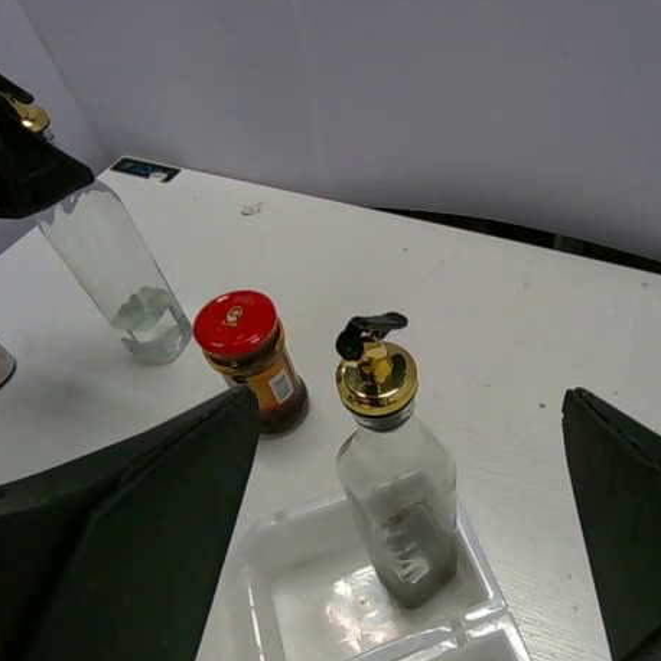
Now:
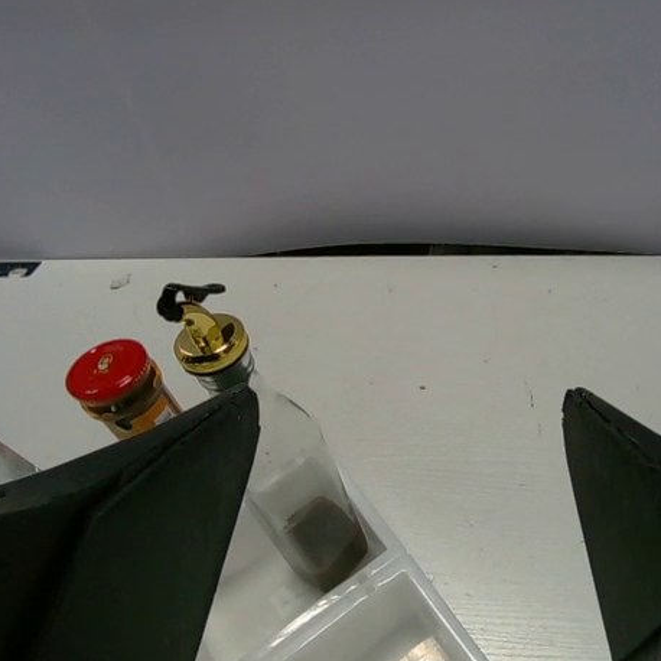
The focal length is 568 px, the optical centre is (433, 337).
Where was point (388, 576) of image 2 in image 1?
[484, 628]
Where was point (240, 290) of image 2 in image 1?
[366, 245]
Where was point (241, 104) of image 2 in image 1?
[417, 52]
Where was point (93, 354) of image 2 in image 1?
[223, 302]
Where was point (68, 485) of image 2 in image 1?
on the gripper
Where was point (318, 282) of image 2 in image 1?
[450, 256]
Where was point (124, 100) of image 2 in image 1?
[297, 24]
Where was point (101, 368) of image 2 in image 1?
[230, 320]
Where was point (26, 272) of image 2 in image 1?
[166, 177]
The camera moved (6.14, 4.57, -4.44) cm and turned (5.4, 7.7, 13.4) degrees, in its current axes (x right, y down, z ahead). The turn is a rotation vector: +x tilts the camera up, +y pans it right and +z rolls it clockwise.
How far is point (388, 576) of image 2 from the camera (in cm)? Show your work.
Match in image 1: (484, 628)
Lens distortion: small
With the camera's turn undone = (484, 628) rotated by (-5.4, -7.7, -13.4) degrees = (484, 683)
Shift in y = 683 - 576 = 107 px
Pixels from centre = 683 - 337 = 346 px
Depth = (focal length * move down - pixels from centre * move ahead) / shift = (568 * 4.57 - 346 * (-4.44)) / 107 = (2595.76 - (-1536.24)) / 107 = 4132 / 107 = 38.6 cm
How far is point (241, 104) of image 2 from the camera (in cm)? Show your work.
Match in image 1: (417, 52)
Lens distortion: small
With the camera's turn undone = (417, 52) rotated by (-5.4, -7.7, -13.4) degrees = (284, 131)
Shift in x = 284 - 241 = 43 px
Pixels from centre = 284 - 433 = -149 px
Depth = (focal length * move right - pixels from centre * move ahead) / shift = (568 * 6.14 - (-149) * (-4.44)) / 43 = (3487.52 - 661.56) / 43 = 2825.96 / 43 = 65.7 cm
